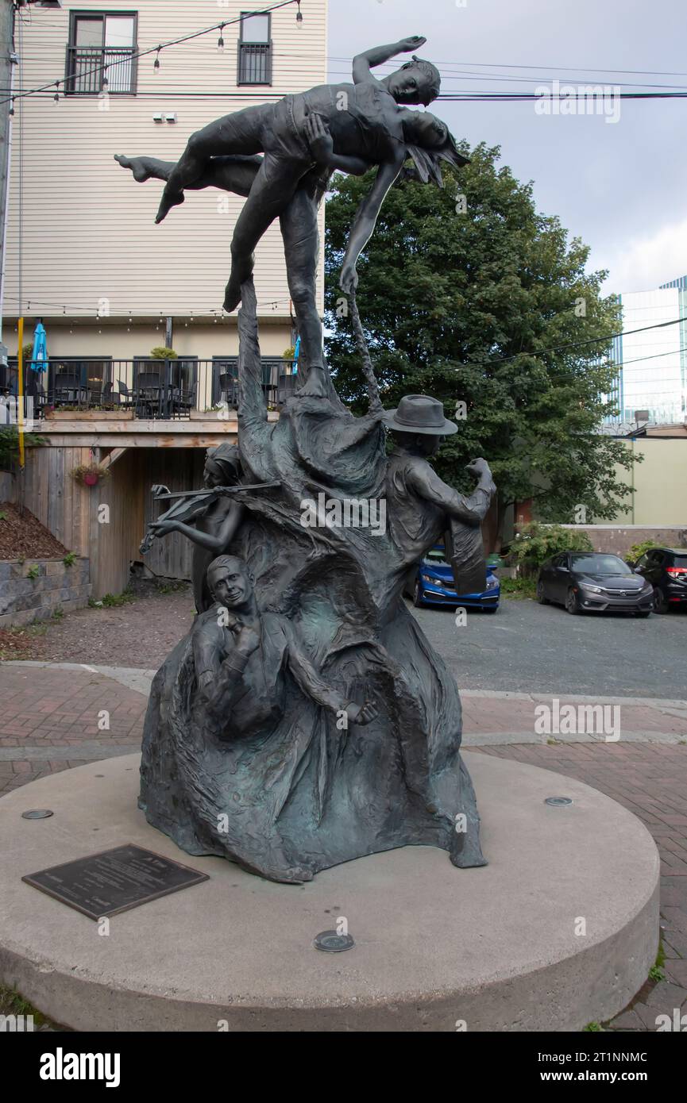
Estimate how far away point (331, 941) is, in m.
3.182
